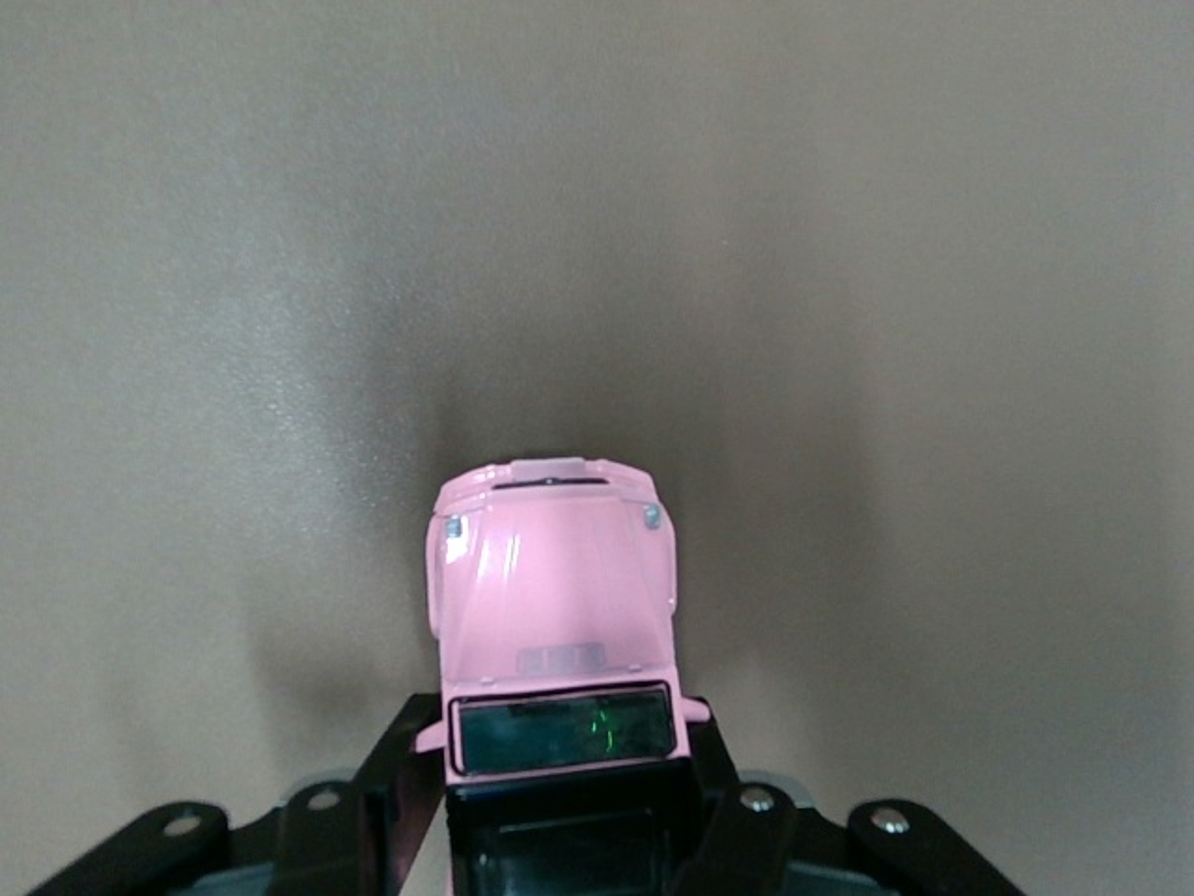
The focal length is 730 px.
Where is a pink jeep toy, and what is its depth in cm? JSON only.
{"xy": [549, 551], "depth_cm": 14.0}
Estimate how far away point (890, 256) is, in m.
0.17
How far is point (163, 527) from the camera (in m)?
0.15
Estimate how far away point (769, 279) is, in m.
0.17
